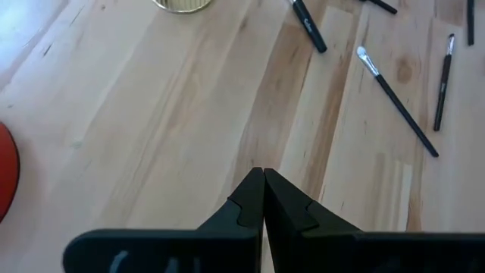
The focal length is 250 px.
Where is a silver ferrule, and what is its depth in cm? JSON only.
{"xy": [362, 55], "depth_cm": 28.1}
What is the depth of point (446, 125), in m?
0.267
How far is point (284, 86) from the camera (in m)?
0.259
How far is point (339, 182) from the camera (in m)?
0.235
